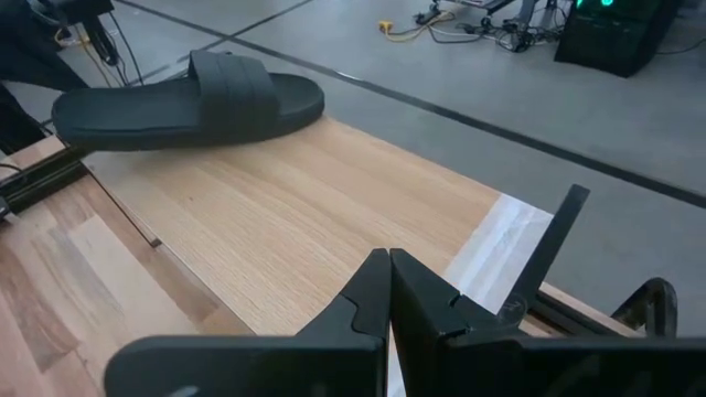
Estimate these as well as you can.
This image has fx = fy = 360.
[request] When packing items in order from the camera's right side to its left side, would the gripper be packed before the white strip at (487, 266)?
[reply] No
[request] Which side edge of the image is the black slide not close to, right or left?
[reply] Right
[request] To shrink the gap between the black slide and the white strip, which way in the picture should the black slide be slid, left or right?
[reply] Right
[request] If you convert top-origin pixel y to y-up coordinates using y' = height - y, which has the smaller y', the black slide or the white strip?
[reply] The white strip
